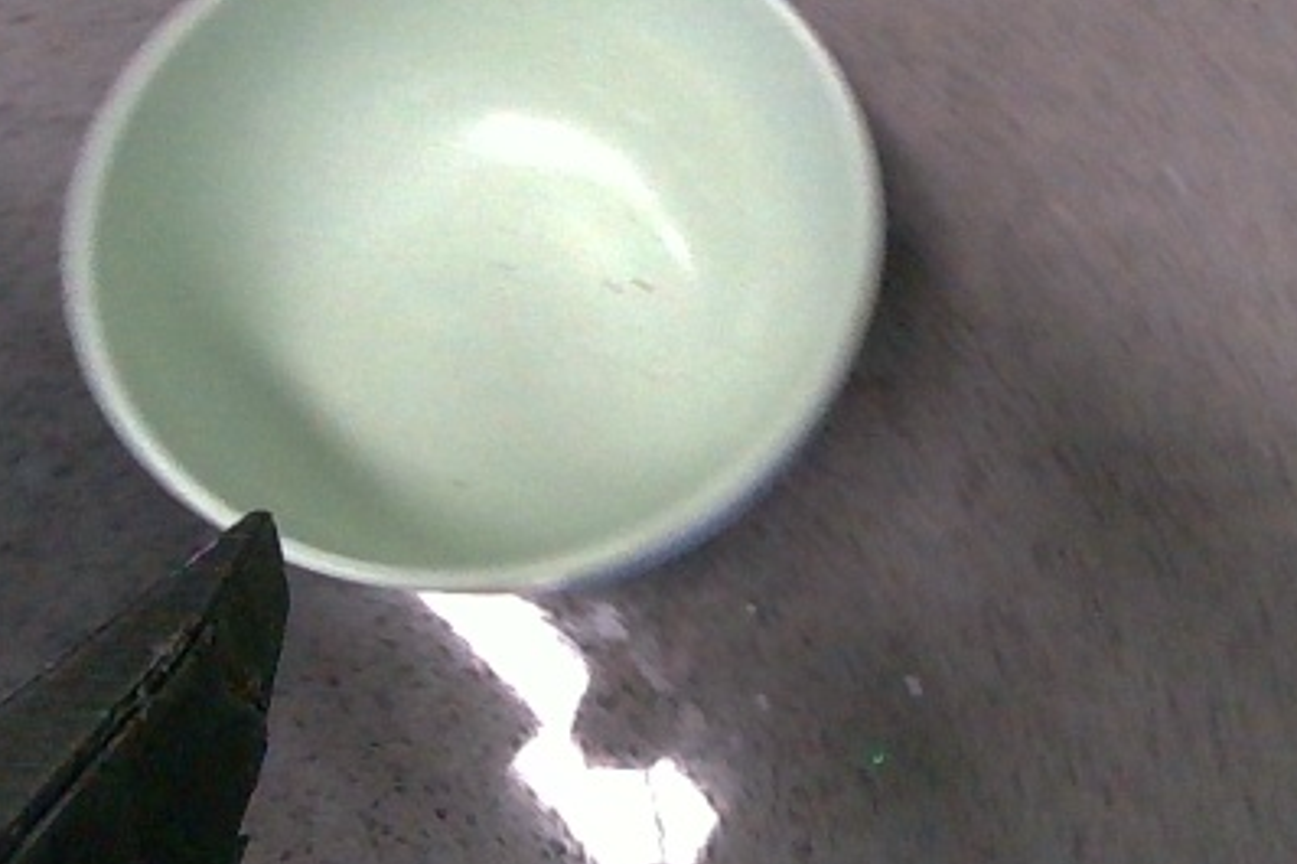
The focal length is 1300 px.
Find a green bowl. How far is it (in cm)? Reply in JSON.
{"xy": [474, 220], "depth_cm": 27.3}
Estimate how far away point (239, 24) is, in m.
0.245
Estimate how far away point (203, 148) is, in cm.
24.6
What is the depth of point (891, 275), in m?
0.282
